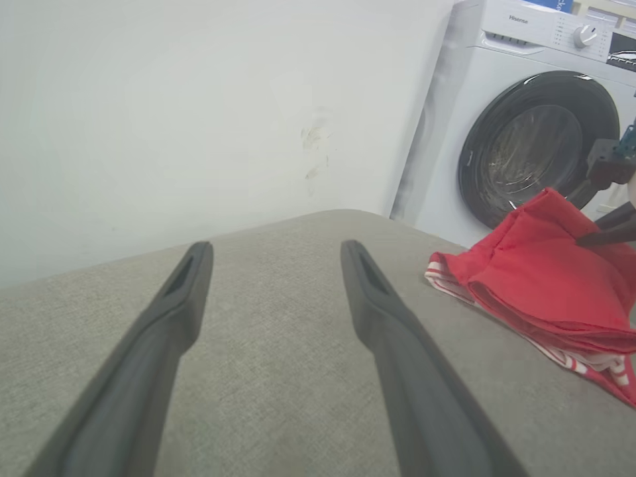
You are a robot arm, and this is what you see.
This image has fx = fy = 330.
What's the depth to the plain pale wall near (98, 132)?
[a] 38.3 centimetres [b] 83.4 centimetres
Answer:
a
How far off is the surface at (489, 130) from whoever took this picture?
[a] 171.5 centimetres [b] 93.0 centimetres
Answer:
b
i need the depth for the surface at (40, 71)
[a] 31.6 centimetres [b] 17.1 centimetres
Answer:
a
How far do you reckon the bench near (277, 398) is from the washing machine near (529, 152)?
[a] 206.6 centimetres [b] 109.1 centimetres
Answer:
b
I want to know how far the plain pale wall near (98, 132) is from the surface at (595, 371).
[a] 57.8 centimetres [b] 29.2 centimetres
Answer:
a
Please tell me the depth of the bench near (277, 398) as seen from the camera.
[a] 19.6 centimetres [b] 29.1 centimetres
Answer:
a
